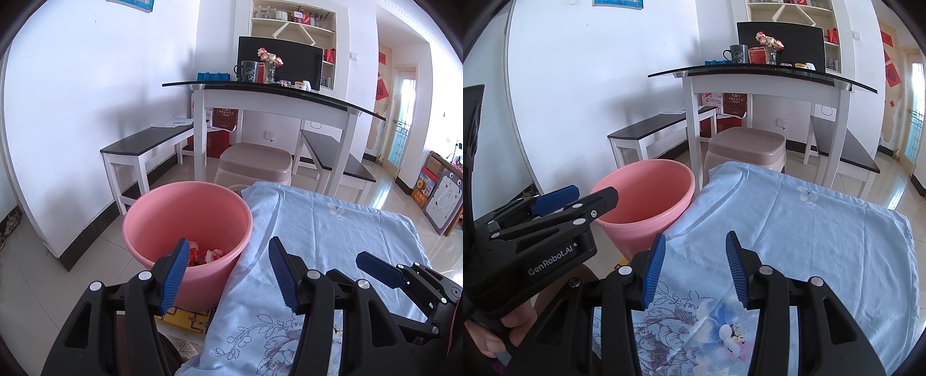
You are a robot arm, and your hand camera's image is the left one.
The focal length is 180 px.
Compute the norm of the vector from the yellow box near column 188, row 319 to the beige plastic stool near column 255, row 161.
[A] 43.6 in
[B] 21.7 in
[B] 21.7 in
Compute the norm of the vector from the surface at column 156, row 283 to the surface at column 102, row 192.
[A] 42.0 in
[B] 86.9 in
[A] 42.0 in
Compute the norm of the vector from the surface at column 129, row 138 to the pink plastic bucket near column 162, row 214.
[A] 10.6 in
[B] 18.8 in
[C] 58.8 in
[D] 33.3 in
[D] 33.3 in
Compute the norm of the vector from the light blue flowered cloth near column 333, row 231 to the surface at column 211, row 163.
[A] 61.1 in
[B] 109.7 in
[A] 61.1 in
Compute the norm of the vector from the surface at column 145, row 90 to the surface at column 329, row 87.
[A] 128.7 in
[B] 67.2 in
[B] 67.2 in
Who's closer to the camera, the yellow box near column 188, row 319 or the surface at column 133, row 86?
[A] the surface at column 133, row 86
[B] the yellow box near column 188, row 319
[B] the yellow box near column 188, row 319
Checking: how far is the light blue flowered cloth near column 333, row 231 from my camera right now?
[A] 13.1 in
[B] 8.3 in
[A] 13.1 in
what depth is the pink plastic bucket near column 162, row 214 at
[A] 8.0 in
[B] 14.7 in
[B] 14.7 in
